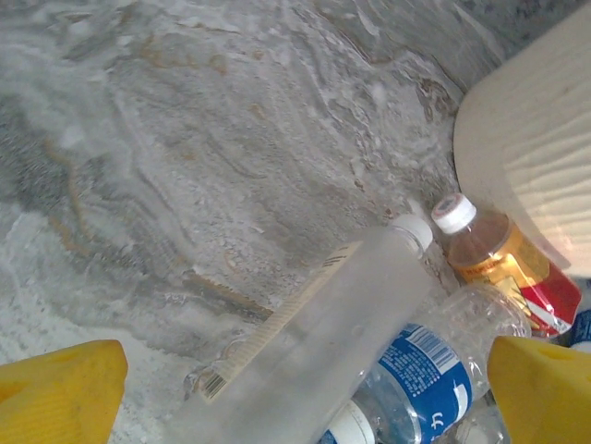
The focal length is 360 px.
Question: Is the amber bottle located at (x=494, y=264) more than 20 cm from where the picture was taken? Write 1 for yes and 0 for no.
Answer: 1

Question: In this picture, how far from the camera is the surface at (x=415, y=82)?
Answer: 33.9 cm

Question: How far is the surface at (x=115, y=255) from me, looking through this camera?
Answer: 20.9 cm

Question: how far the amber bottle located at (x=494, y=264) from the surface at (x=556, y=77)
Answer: 13.9 cm

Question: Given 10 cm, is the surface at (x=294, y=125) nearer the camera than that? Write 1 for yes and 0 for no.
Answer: 0

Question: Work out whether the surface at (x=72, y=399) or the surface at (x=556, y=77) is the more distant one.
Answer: the surface at (x=556, y=77)

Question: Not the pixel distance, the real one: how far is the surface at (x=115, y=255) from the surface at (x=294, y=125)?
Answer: 15.3 cm

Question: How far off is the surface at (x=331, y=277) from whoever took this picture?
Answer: 21.3 cm

